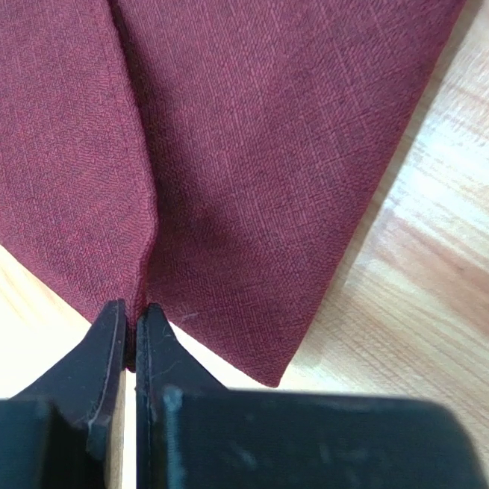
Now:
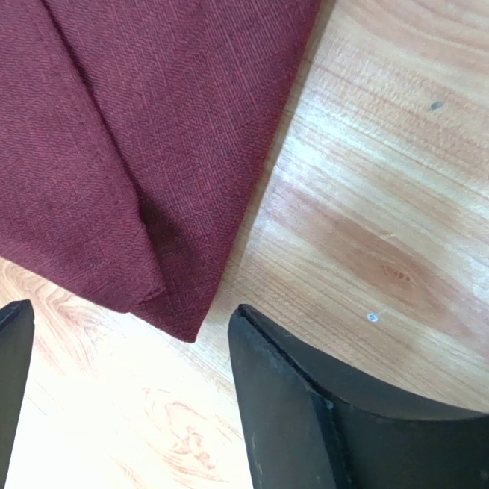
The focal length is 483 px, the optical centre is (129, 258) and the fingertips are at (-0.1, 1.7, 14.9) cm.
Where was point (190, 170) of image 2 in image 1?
[283, 199]
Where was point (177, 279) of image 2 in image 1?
[261, 316]
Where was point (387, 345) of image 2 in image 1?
out of view
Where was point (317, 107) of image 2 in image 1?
[446, 134]
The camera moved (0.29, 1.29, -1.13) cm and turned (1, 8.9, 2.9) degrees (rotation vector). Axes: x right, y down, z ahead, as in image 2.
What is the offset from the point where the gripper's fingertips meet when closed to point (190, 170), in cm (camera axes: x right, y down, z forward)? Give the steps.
Match in image 1: (283, 199)
Lens distortion: small
With the camera's turn undone = (283, 199) rotated by (-1, -8.9, -2.9) degrees = (201, 204)
Disparity in y = 204 - 170 = 34 px
Pixels from centre = 204 - 258 = -54 px
Depth = (focal length · move down - pixels from centre · move ahead) / disparity = (483 · 1.29 - (-54) · (-1.13)) / 34 = (623.07 - 61.02) / 34 = 562.05 / 34 = 16.5 cm
Right of the camera = (x - centre x) · depth / focal length = (190 - 129) · 16.5 / 483 = 2.1 cm
Down from the camera = (y - centre y) · depth / focal length = (170 - 258) · 16.5 / 483 = -3.0 cm
Offset = (right, down, depth) - fingertips = (2.1, -3.0, 16.5) - (-0.1, 1.7, 14.9) = (2.2, -4.7, 1.6) cm
If I closed now, would that point be between the fingertips? no
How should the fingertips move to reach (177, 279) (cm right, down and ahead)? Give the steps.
Match in image 1: (261, 316)
Lens distortion: small
With the camera's turn undone = (261, 316) rotated by (-1, -8.9, -2.9) degrees = (186, 318)
Disparity in y = 318 - 279 = 39 px
Pixels from centre = 318 - 258 = 60 px
Depth = (focal length · move down - pixels from centre · move ahead) / disparity = (483 · 1.29 - 60 · (-1.13)) / 39 = (623.07 - (-67.8)) / 39 = 690.87 / 39 = 17.7 cm
Right of the camera = (x - centre x) · depth / focal length = (177 - 129) · 17.7 / 483 = 1.8 cm
Down from the camera = (y - centre y) · depth / focal length = (279 - 258) · 17.7 / 483 = 0.8 cm
Offset = (right, down, depth) - fingertips = (1.8, 0.8, 17.7) - (-0.1, 1.7, 14.9) = (1.9, -0.9, 2.8) cm
If I closed now, would that point be between the fingertips? no
